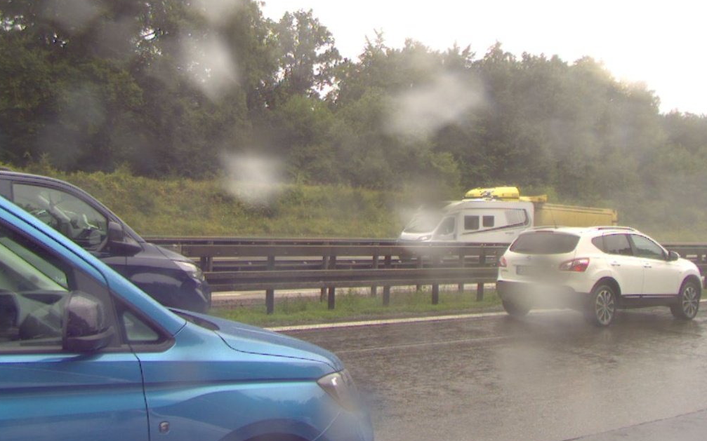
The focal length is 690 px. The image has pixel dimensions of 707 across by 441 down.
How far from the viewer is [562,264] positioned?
11.7m

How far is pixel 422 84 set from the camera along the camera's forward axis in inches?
2773

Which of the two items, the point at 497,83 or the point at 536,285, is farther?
the point at 497,83

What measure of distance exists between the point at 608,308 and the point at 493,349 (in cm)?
219

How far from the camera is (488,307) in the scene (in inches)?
515

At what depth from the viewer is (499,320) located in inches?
473

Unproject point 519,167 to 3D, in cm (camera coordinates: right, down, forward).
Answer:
(1696, -540, 7702)

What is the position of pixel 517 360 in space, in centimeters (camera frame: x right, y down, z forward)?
(262, 221, 1199)

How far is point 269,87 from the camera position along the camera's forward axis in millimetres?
62422

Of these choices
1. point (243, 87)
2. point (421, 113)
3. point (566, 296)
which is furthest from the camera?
point (421, 113)

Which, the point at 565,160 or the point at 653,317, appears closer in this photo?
the point at 653,317

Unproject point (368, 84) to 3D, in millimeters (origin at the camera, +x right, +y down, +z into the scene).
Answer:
(1139, -11760, 63502)

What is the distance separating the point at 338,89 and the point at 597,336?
6207cm

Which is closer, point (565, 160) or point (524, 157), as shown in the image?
point (524, 157)

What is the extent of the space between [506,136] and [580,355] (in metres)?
67.1

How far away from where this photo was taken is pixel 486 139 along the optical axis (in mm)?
77423

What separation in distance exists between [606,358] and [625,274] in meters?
1.42

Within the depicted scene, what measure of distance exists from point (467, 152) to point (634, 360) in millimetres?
64615

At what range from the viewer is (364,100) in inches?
2466

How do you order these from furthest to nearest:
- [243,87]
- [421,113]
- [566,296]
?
[421,113]
[243,87]
[566,296]

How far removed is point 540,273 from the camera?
11835 mm

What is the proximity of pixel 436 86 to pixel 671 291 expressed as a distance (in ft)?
203

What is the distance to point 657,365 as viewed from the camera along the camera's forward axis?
13179 millimetres
